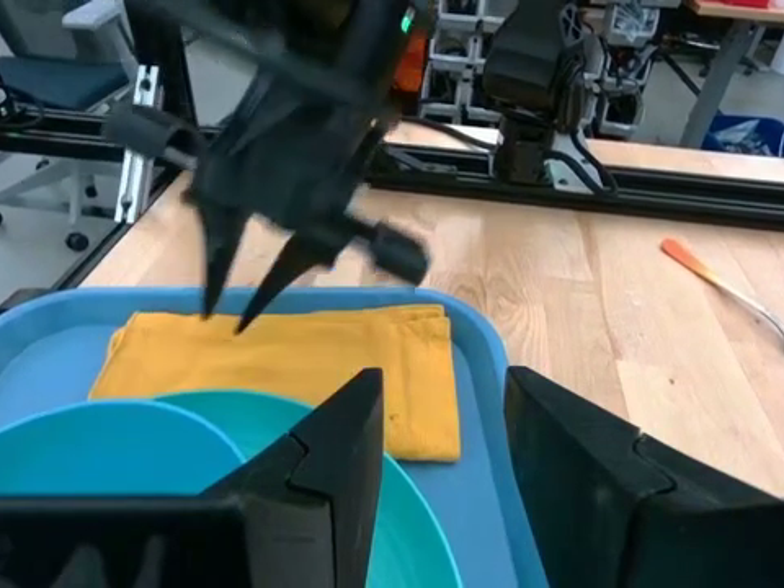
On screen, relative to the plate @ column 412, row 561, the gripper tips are higher.
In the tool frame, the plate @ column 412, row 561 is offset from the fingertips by 0.001 m to the left, 0.149 m down and 0.093 m forward.
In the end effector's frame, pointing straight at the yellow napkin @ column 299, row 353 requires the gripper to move down.
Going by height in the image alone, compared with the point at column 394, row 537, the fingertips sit higher.
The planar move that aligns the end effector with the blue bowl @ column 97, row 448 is 0.144 m to the left and 0.091 m down.
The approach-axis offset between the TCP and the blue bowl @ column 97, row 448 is 0.101 m.
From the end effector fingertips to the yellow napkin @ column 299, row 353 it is 0.263 m.
